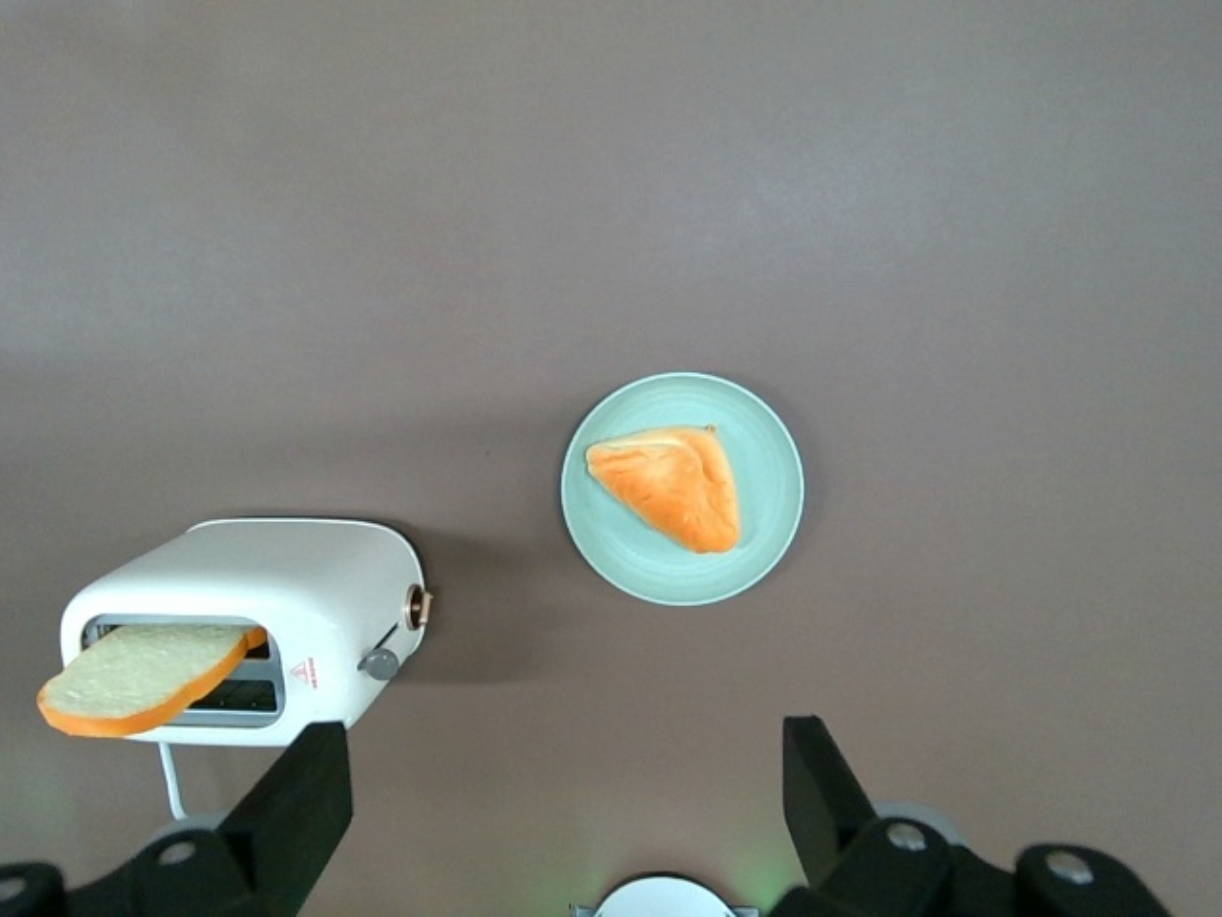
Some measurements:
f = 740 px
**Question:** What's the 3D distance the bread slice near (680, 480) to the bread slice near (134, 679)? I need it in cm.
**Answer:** Around 40.3 centimeters

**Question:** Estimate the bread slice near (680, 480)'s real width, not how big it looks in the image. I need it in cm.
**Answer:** Around 9.8 centimeters

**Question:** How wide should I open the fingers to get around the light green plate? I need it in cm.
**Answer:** Around 20.0 centimeters

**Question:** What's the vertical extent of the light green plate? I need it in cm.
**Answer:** Around 1.6 centimeters

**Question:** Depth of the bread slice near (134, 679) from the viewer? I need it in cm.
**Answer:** Around 48.1 centimeters

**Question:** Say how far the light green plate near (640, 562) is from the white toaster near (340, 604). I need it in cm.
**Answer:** Around 24.4 centimeters

